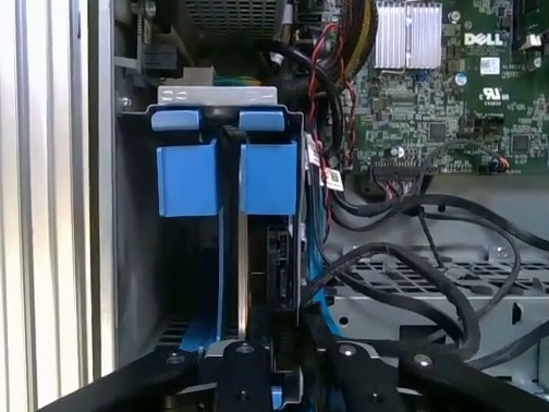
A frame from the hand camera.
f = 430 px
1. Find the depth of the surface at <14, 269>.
Maybe 30.8 cm.
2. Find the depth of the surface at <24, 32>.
Maybe 29.8 cm.
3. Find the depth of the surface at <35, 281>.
Maybe 31.0 cm.
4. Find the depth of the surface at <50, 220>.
Maybe 30.8 cm.
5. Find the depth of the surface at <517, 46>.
Maybe 29.5 cm.
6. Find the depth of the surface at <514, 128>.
Maybe 30.5 cm.
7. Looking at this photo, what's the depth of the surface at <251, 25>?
The depth is 23.6 cm.
